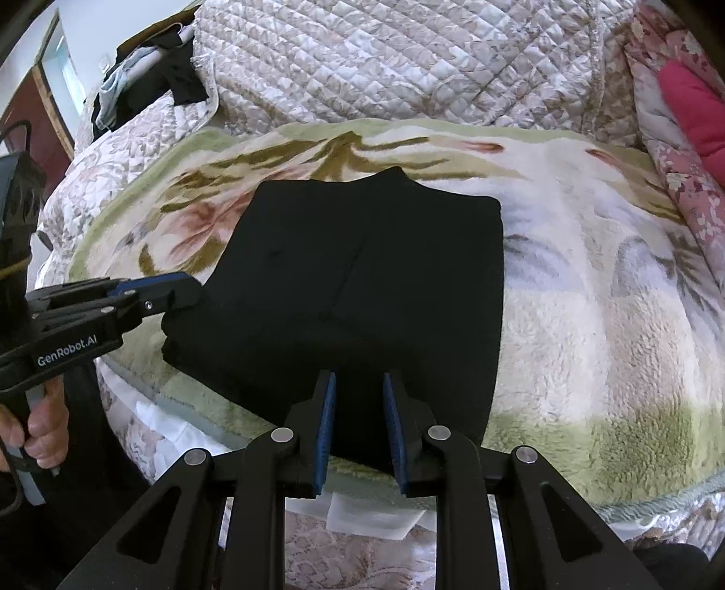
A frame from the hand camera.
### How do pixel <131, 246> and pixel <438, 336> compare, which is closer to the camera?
pixel <438, 336>

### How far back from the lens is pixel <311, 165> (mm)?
349

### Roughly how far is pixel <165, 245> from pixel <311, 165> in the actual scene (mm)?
220

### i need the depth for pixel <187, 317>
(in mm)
161

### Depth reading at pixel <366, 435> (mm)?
115

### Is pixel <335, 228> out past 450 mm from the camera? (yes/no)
No.

